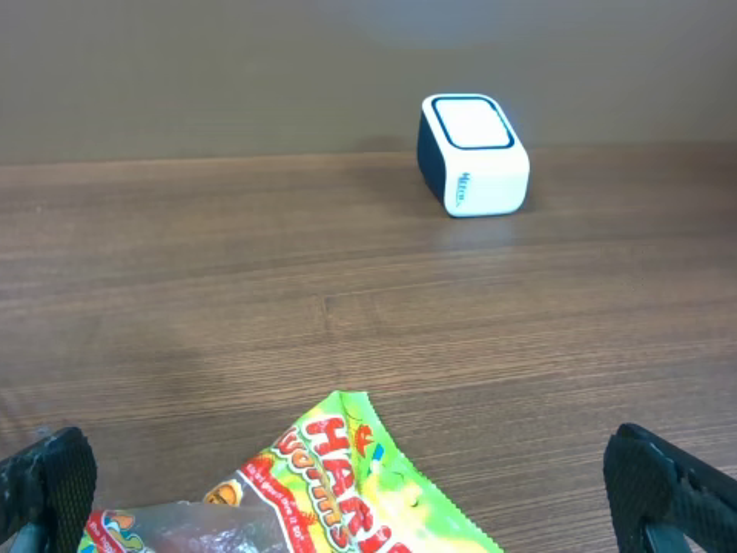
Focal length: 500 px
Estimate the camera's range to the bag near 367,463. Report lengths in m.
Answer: 0.246 m
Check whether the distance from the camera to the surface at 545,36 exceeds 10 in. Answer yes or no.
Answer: Yes
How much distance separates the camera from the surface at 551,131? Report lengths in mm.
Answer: 672 mm
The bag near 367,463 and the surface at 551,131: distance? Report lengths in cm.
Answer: 56.9 cm
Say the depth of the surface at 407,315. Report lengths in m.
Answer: 0.377 m
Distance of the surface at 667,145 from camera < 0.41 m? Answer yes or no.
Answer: No
